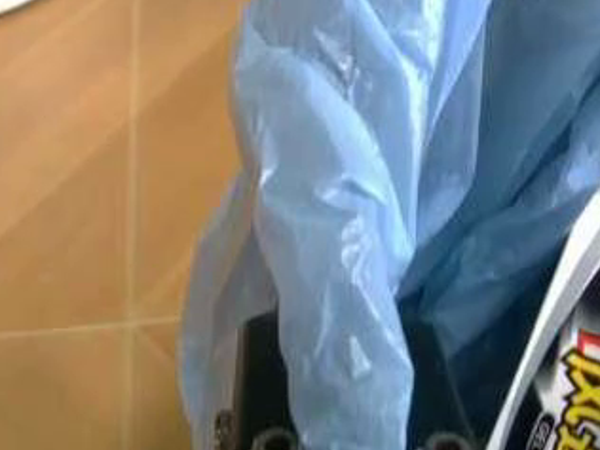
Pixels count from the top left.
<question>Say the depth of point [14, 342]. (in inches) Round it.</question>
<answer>Its depth is about 20 inches.</answer>
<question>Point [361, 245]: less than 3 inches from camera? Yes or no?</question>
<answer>no</answer>
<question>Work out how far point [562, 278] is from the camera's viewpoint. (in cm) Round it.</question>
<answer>The camera is 19 centimetres from point [562, 278].</answer>
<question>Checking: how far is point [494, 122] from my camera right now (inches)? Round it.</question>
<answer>Depth: 7 inches.</answer>
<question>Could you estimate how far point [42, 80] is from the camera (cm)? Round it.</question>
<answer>Looks like 66 centimetres.</answer>
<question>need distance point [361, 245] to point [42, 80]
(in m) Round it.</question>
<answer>My estimate is 0.64 metres.</answer>
